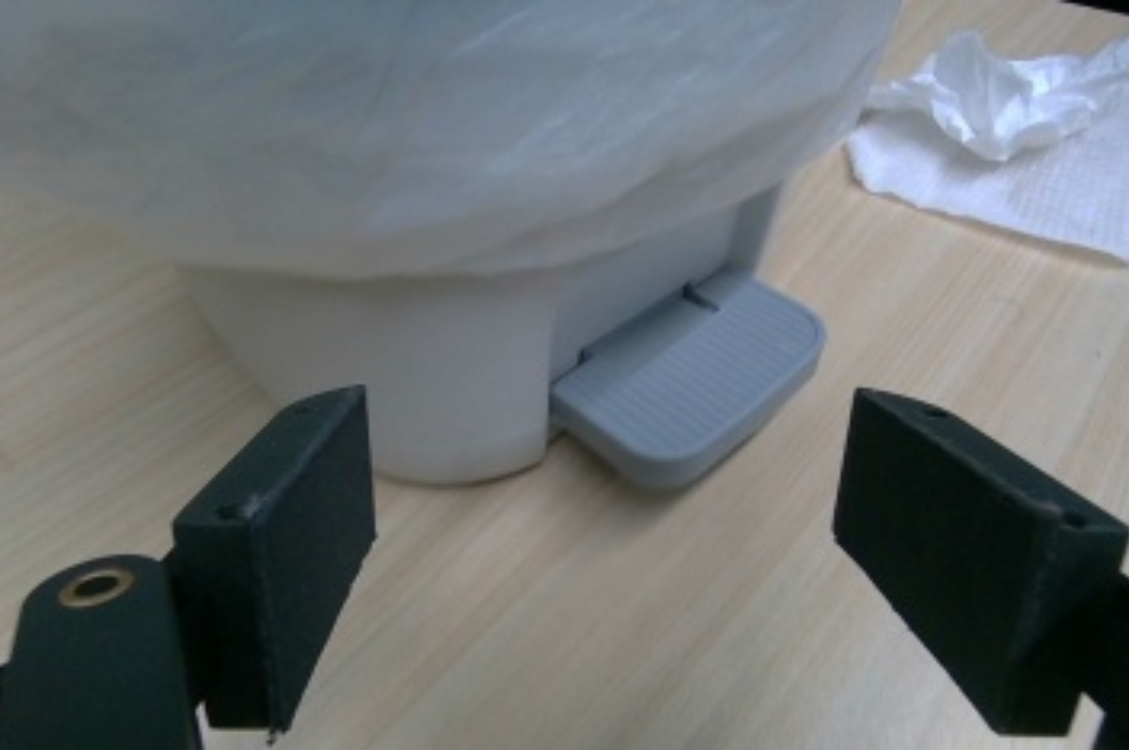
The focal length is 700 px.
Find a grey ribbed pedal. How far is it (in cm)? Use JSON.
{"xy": [678, 383], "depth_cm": 17.0}
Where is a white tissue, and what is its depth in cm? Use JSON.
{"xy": [1117, 193], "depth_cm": 25.3}
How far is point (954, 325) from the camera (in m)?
0.223
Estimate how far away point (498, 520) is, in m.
0.180
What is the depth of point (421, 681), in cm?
15.3
